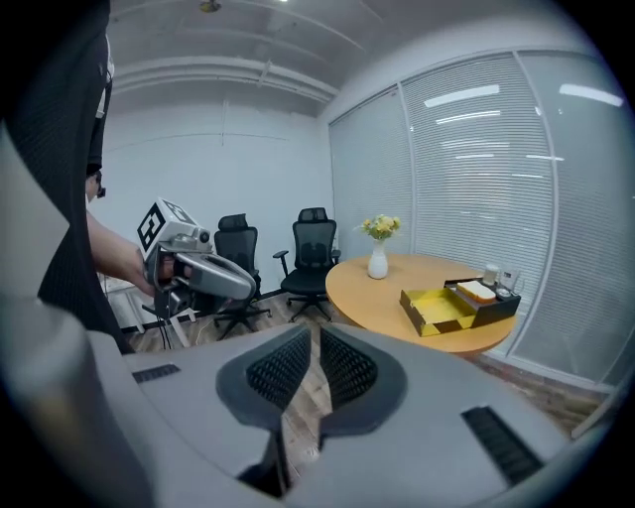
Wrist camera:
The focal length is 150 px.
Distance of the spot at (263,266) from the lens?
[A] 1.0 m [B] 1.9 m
[B] 1.9 m
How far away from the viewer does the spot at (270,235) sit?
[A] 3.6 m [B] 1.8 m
[B] 1.8 m
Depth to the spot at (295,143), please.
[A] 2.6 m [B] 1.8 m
[B] 1.8 m
